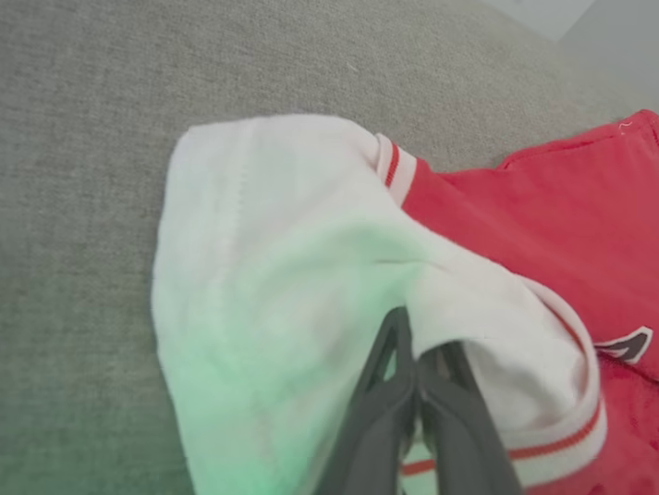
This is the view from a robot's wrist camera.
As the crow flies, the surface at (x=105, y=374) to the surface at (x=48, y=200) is 4.3cm.
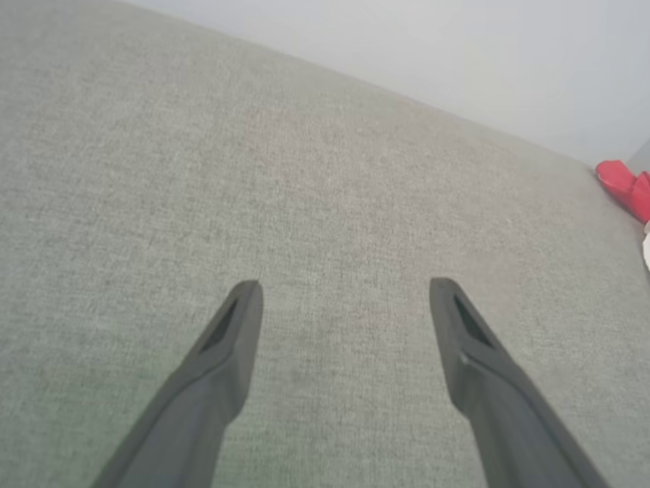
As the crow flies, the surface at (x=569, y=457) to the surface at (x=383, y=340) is 13.7cm.
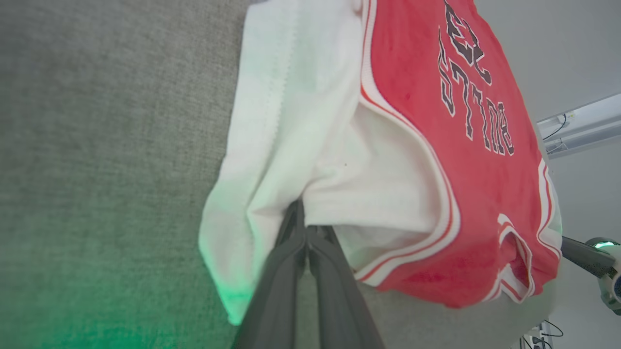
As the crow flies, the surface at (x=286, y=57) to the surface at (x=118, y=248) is 8.4cm.
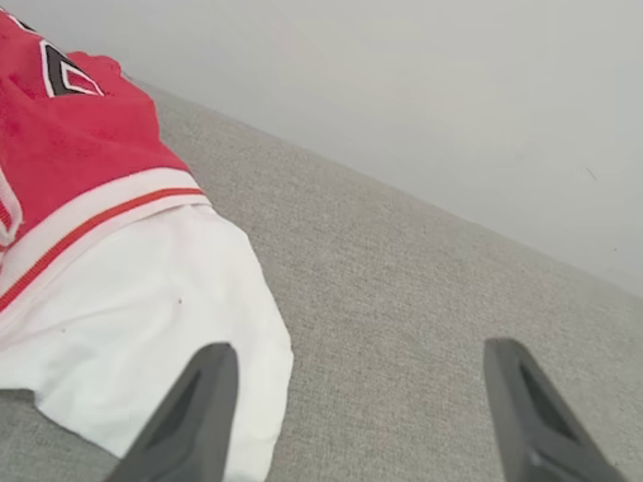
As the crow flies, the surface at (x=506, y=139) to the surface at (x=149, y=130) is 40.1cm.
